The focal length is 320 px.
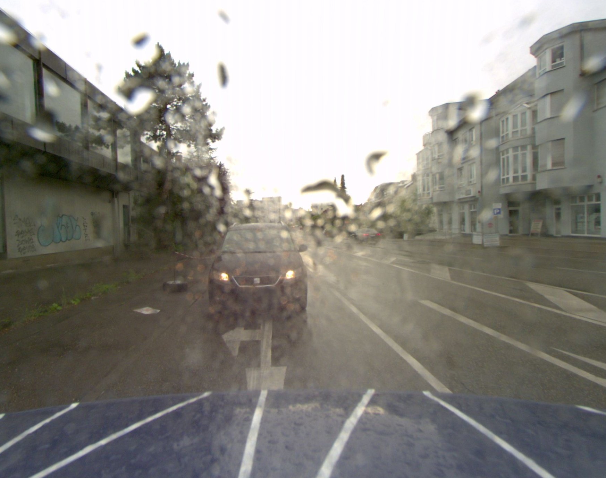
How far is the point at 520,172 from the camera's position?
893 inches

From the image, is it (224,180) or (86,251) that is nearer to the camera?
(86,251)

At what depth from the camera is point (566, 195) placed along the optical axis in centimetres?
2199

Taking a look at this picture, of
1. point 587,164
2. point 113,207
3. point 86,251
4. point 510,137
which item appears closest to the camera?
point 86,251

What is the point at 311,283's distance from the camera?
9.57 metres

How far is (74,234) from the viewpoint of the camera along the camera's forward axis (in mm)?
12493

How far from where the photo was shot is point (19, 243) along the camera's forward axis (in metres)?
9.48

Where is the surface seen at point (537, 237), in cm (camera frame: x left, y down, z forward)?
(-1572, -15, 2385)

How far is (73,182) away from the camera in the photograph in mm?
12270

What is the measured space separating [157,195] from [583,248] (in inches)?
924

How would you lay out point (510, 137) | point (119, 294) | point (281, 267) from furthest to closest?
point (510, 137), point (119, 294), point (281, 267)

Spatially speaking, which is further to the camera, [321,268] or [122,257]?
[122,257]

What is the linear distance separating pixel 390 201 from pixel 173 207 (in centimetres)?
4875

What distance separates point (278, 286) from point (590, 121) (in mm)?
22705

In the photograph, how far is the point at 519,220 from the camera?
2507 centimetres

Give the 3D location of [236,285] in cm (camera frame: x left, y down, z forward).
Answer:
(113, 77, 515)

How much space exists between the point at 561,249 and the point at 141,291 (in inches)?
756

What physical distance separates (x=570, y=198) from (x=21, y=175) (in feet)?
93.5

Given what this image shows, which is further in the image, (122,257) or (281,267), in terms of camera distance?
(122,257)

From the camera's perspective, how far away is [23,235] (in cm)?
960

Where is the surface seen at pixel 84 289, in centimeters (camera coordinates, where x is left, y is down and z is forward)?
(580, 134, 769)

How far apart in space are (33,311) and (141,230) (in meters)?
14.2

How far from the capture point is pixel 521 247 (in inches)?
746
